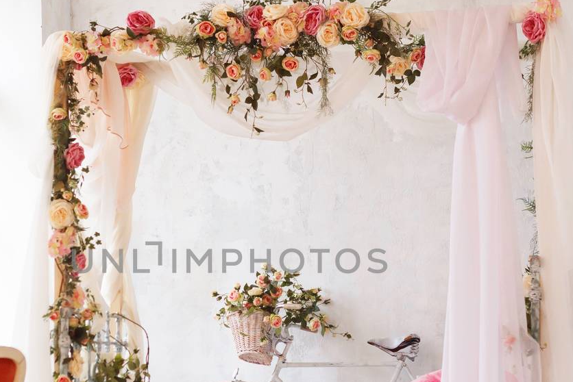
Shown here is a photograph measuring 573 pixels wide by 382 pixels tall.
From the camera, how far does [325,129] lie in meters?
6.61

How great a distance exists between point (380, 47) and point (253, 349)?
2.20m

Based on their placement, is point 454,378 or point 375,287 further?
point 375,287

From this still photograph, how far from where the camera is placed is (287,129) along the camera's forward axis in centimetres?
497

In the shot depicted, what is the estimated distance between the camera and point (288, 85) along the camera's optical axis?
616cm

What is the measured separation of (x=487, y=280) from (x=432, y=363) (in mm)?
1931

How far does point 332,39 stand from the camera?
15.5 feet

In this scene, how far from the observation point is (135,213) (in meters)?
6.89

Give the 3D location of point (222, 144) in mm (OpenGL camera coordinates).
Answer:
(-416, 303, -6810)

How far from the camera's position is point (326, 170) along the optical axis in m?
6.59

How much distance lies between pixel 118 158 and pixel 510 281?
2.03 metres

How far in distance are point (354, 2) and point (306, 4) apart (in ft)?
0.71

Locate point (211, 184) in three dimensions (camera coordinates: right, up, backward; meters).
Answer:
(-0.49, 0.04, -6.80)

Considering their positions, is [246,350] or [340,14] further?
[246,350]

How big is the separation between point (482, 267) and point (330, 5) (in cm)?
180

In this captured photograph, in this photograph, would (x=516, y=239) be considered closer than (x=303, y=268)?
Yes

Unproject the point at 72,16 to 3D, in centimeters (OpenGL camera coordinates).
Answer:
(-146, 119, -717)

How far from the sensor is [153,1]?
6981 millimetres

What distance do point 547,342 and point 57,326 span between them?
2189mm

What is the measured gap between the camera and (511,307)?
441 cm

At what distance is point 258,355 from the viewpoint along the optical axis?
6197 millimetres
